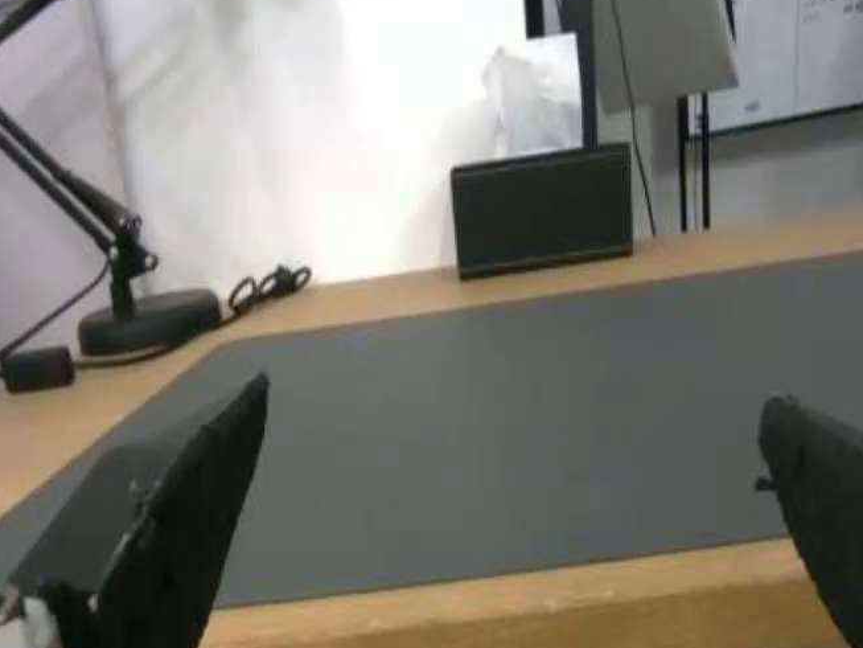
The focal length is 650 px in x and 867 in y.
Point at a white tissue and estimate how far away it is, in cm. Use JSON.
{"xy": [530, 74], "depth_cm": 74.8}
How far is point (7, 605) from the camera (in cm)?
7.5
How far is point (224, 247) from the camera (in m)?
0.87
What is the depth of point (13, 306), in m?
0.87
